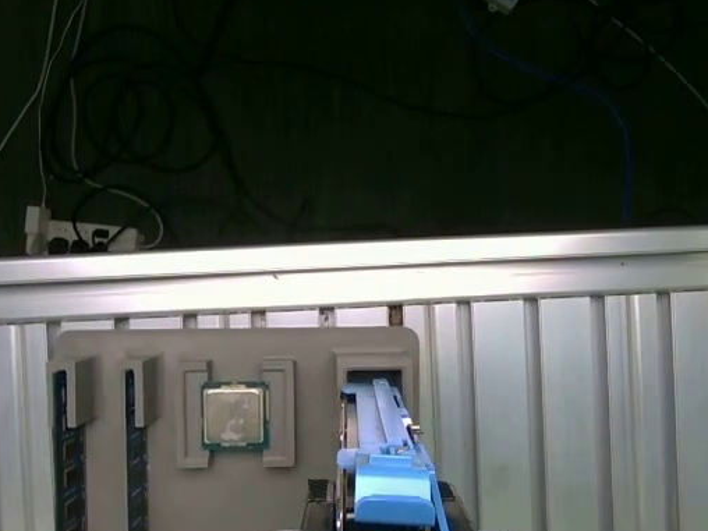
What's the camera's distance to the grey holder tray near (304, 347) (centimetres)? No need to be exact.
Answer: roughly 31 cm
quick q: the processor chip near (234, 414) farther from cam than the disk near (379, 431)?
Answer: yes
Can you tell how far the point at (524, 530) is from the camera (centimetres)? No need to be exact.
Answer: roughly 32 cm
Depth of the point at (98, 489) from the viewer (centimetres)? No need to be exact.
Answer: roughly 30 cm
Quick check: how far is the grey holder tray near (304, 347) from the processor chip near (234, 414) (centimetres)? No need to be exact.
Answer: roughly 5 cm
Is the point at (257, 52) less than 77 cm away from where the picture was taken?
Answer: no
